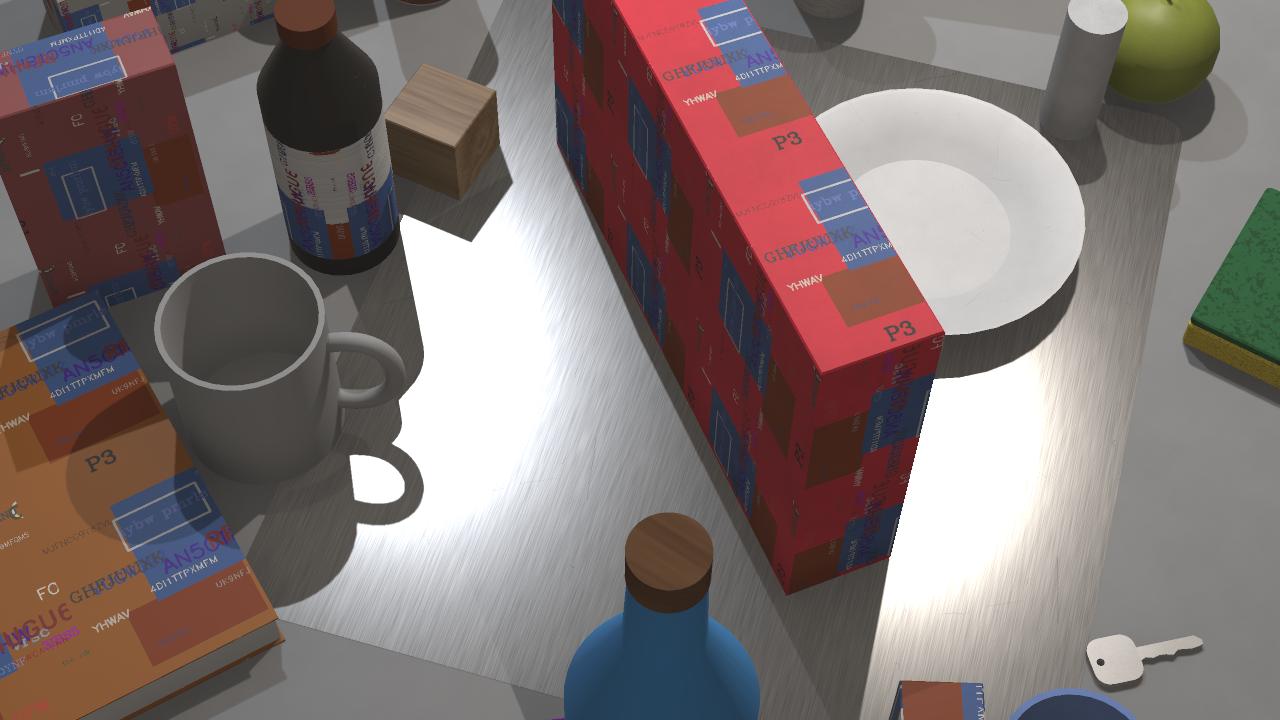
How far away from the viewer does the bottle at (328, 142) sit in millimetres?
=> approx. 1014 millimeters
Any idea how far the box at (104, 161) is from the bottle at (328, 142) in millimetres?
=> approx. 113 millimeters
Checking: how far is the mug at (254, 342) from my camera right now in millimetres?
=> approx. 1063 millimeters
How far away does the surface at (862, 491) sit from the point where this was shot in millimetres?
=> approx. 936 millimeters
Which sits in front relative to the camera, the box at (104, 161) or the surface at (196, 107)?
=> the box at (104, 161)
Tell me the distance between the camera and the surface at (1233, 249). I need it in millimetres.
=> approx. 1094 millimeters
